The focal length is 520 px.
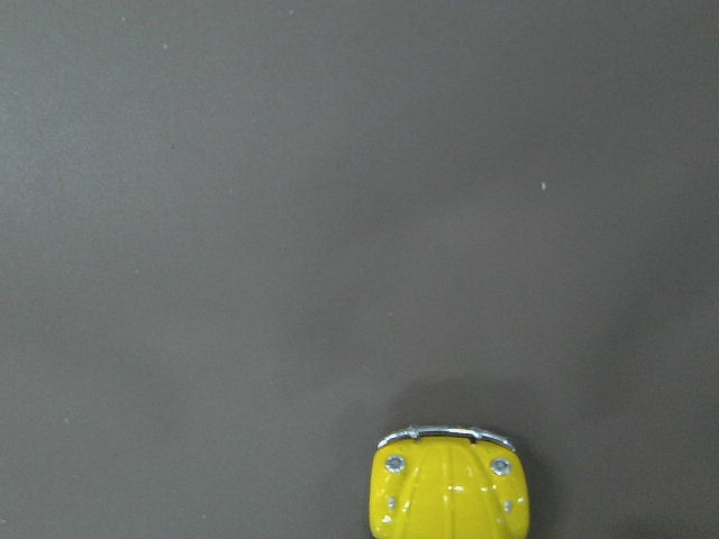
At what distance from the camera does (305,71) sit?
0.176m

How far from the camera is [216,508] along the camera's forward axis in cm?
18.7

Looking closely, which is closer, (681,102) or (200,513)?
(681,102)

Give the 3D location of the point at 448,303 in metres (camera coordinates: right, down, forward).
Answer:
(0.030, 0.011, 0.177)

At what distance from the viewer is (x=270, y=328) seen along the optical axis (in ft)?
0.597

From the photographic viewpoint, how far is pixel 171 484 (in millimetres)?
188

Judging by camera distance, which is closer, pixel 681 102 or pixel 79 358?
pixel 681 102

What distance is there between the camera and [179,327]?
18.5cm

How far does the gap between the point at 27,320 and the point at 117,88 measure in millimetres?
90

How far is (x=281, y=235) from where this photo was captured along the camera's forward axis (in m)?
0.180

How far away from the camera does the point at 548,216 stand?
172mm

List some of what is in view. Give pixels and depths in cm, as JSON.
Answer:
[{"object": "chrome bumper", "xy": [447, 431], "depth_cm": 17.3}]

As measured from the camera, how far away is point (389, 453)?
0.532ft

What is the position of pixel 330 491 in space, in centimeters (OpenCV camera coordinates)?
(-1.0, 7.7, 18.4)

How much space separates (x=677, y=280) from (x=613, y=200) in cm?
3.4

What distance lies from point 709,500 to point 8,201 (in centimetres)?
26.4

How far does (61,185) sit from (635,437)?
21.6 cm
